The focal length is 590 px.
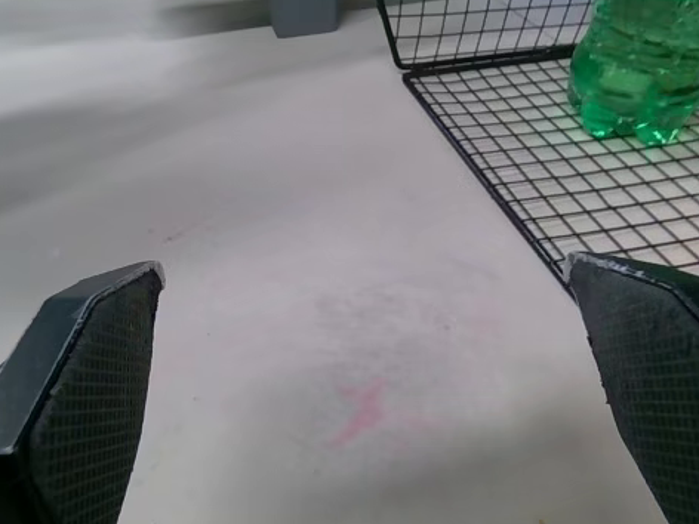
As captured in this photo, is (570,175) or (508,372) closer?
(508,372)

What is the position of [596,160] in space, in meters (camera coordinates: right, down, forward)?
(0.108, -0.045, 0.266)

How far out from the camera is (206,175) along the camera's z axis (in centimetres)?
25.7

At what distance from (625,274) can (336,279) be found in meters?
0.13

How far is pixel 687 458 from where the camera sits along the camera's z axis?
7.4 centimetres

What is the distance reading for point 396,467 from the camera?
158 millimetres

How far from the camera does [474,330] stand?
193 millimetres

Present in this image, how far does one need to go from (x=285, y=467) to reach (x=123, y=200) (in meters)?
0.14

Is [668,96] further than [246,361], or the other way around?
[668,96]

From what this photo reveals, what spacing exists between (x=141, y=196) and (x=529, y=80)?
21.6cm

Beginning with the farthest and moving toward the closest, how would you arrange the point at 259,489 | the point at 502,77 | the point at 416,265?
1. the point at 502,77
2. the point at 416,265
3. the point at 259,489

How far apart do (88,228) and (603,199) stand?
8.21 inches

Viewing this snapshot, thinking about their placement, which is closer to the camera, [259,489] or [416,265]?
[259,489]

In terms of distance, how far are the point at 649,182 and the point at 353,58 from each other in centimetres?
17.2

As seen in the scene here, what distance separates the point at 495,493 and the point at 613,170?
165 millimetres

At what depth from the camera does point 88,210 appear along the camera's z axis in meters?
0.24

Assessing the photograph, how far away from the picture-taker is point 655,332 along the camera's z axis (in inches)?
3.14

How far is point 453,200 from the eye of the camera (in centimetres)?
24.1

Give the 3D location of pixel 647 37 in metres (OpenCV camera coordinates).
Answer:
(0.125, -0.094, 0.253)

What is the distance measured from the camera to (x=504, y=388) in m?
0.18

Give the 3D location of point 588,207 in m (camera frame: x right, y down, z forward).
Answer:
(0.094, -0.021, 0.238)

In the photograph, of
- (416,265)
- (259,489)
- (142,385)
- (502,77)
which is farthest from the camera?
(502,77)

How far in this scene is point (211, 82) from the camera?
1.047ft
